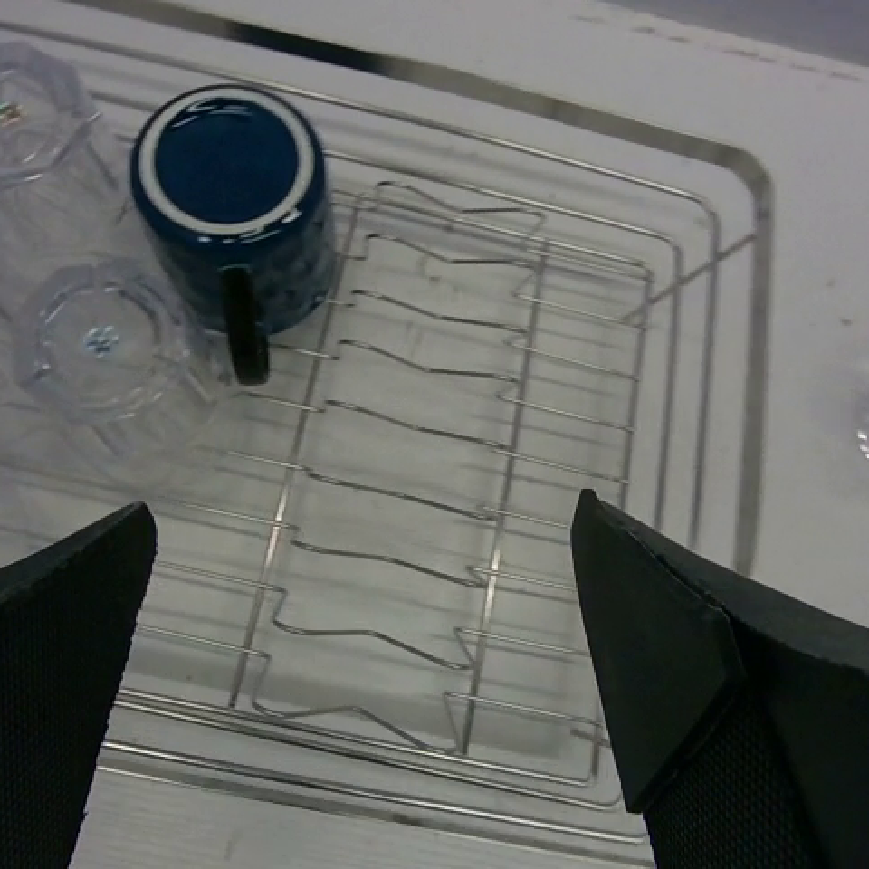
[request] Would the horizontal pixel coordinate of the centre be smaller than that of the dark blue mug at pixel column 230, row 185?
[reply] no
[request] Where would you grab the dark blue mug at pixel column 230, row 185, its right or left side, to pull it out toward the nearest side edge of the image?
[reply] left
